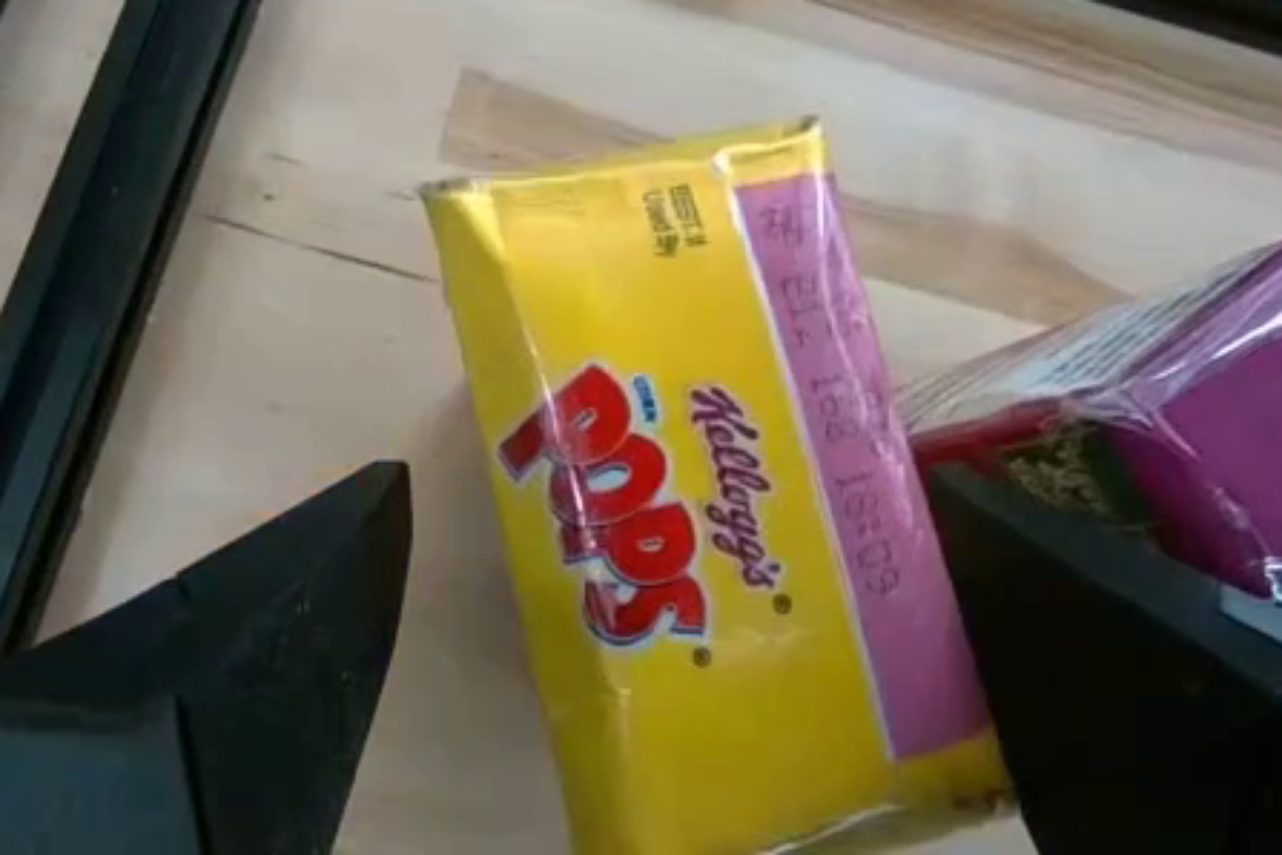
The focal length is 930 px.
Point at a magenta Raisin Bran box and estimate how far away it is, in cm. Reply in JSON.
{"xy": [1231, 414], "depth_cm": 9.7}
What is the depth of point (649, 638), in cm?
8.3
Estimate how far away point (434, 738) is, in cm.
19.0
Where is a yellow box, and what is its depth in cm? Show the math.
Pixel: (761, 692)
Endpoints: (504, 542), (904, 449)
Span in pixels = √((904 − 504)² + (542 − 449)²) = 411 px
Physical span ≈ 3.9 cm
Distance from the camera = focal length × physical span / span in pixels = 930 × 3.9 / 411 = 8.8 cm
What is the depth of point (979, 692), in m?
0.087
